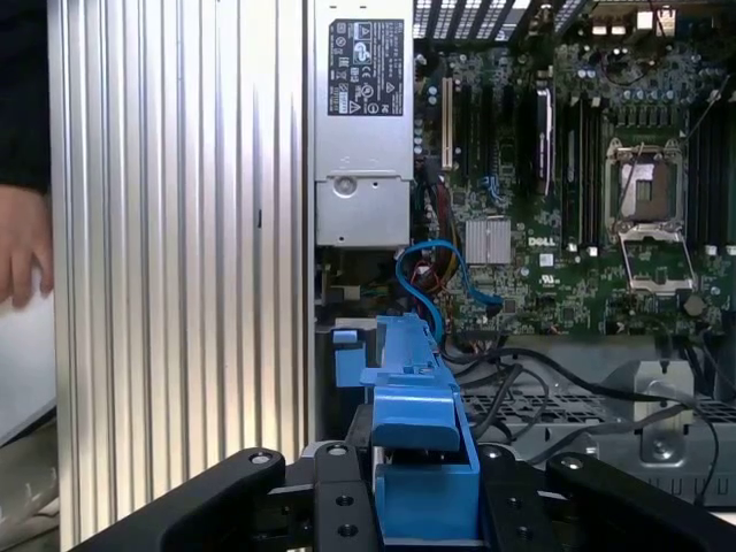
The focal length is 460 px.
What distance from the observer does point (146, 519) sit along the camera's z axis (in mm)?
86

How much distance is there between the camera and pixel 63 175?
18.24 inches

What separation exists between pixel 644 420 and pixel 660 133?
0.922 ft

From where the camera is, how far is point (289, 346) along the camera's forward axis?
0.469 metres

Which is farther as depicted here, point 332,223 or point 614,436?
point 614,436

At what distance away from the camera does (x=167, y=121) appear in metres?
0.461

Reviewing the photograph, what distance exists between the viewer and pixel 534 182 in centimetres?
38.6

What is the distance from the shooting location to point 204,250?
46.7 cm

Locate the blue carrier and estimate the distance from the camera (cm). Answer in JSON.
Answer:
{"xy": [421, 445], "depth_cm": 11.1}

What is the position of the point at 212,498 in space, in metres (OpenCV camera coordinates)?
(-0.032, 0.045, 0.094)

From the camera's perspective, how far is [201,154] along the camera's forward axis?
464mm

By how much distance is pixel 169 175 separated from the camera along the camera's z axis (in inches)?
18.21

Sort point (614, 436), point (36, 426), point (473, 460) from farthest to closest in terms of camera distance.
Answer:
point (36, 426) > point (614, 436) > point (473, 460)

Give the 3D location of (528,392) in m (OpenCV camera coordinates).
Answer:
(0.164, 0.113, 0.463)

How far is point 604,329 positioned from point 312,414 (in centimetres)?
31.7

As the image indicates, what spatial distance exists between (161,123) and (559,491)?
48.6 centimetres

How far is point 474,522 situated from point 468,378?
1.204ft

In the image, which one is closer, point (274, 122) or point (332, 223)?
point (332, 223)
